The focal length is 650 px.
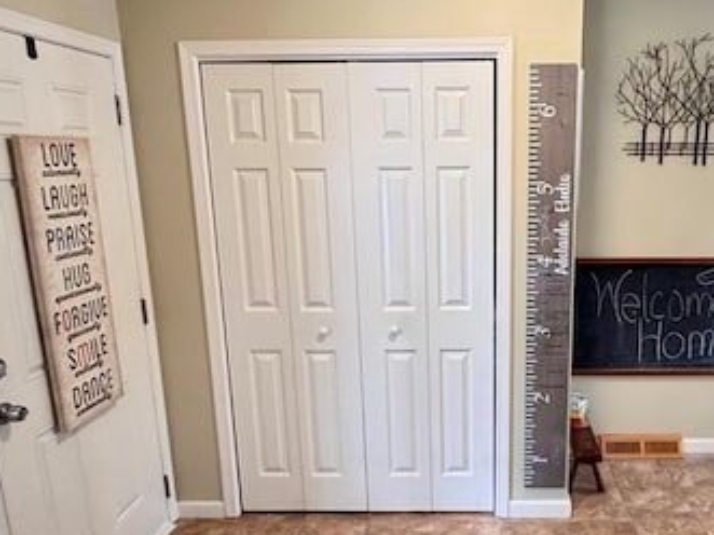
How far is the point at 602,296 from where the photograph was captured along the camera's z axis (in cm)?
338

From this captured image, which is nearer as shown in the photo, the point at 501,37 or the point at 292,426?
the point at 501,37

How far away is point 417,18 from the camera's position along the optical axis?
266 centimetres

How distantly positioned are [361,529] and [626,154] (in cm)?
229

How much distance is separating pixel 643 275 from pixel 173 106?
95.8 inches

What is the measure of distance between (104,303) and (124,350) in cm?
24

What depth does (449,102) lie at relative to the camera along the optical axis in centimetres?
269

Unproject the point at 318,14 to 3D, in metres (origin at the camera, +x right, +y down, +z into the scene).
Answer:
(-0.13, -1.01, 2.74)

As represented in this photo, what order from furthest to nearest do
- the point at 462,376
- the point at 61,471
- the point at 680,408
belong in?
the point at 680,408 → the point at 462,376 → the point at 61,471

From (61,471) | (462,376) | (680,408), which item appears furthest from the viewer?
(680,408)

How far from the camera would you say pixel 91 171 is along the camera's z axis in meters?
2.60

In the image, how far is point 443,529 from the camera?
286cm

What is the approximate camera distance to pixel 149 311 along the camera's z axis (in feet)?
9.87

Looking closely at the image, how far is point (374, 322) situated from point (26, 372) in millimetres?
1289

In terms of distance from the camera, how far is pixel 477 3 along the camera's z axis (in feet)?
8.53

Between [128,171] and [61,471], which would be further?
[128,171]

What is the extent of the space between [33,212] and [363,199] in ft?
3.86

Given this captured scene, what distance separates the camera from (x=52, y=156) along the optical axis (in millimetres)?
2377

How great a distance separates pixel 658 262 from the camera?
3283 millimetres

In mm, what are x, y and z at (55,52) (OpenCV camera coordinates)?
(-992, -719, 2479)

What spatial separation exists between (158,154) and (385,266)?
1050mm

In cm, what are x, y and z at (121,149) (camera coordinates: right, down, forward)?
(-91, -46, 286)

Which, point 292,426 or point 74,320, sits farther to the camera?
point 292,426
